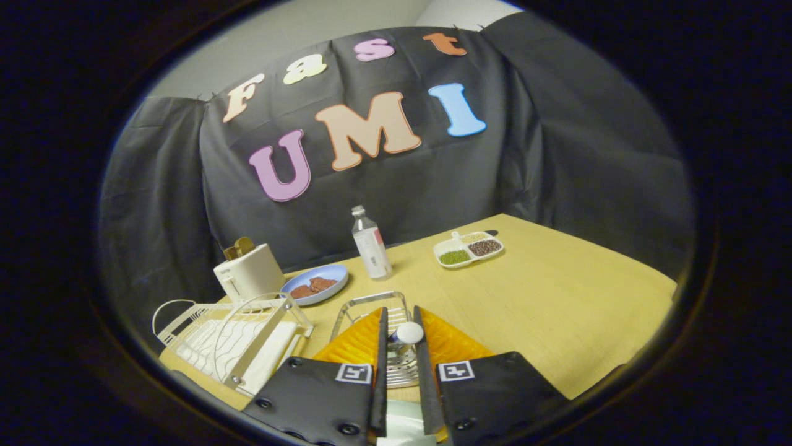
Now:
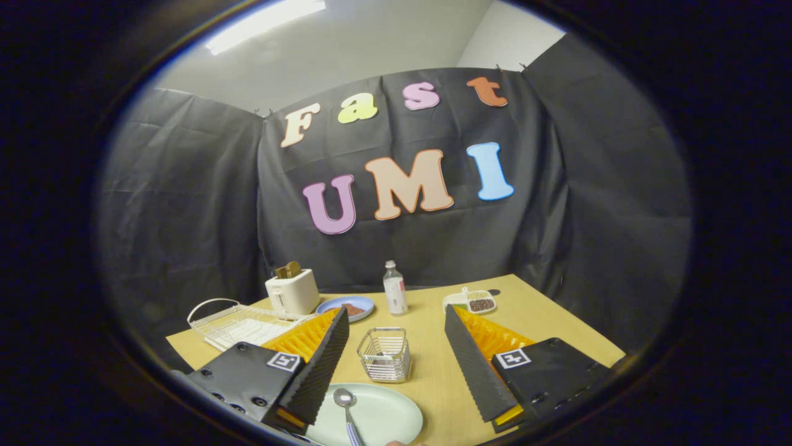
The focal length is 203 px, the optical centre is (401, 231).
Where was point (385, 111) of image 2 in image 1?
[335, 66]
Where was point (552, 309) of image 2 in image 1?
[575, 243]
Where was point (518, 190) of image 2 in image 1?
[491, 125]
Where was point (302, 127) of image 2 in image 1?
[245, 98]
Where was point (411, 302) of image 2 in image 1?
[394, 260]
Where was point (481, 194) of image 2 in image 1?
[451, 131]
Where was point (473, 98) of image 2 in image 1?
[431, 49]
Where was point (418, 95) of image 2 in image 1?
[371, 49]
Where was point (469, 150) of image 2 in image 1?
[431, 91]
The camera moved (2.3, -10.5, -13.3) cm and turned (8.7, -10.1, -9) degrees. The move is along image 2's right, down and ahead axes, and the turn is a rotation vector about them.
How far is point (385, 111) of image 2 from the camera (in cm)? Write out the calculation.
Match in image 1: (335, 66)
Lens distortion: too large to triangulate
Estimated depth ≈ 86.3 cm
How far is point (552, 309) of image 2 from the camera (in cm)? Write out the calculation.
Match in image 1: (575, 243)
Lens distortion: too large to triangulate
Estimated depth ≈ 39.7 cm
